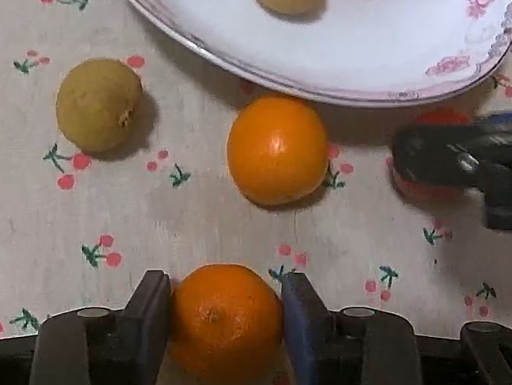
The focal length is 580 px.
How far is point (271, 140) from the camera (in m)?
0.179
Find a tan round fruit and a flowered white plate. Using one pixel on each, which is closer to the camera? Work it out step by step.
Tan round fruit: at (100, 94), depth: about 17.9 cm
Flowered white plate: at (431, 30), depth: about 23.8 cm
Depths: 17.9 < 23.8
Closer to the camera: tan round fruit
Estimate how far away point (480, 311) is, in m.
0.196
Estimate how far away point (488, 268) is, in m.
0.204
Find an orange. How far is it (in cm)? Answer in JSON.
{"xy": [224, 314], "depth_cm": 14.4}
